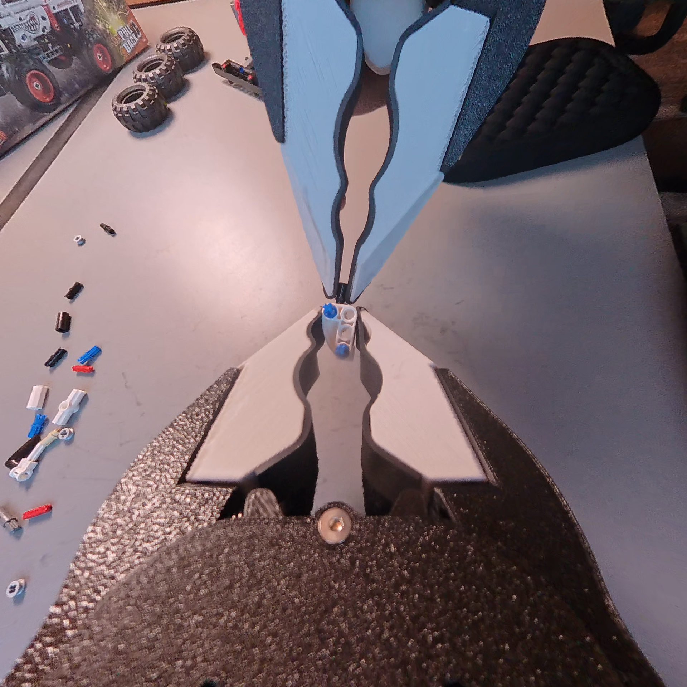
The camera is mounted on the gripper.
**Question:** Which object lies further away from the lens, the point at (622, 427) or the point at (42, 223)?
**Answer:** The point at (42, 223)

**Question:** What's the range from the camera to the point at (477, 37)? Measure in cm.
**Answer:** 8.8 centimetres

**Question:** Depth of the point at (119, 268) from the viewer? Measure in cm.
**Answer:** 25.3 centimetres

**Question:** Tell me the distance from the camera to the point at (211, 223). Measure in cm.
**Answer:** 25.8 centimetres

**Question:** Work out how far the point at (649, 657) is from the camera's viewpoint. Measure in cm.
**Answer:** 11.8 centimetres

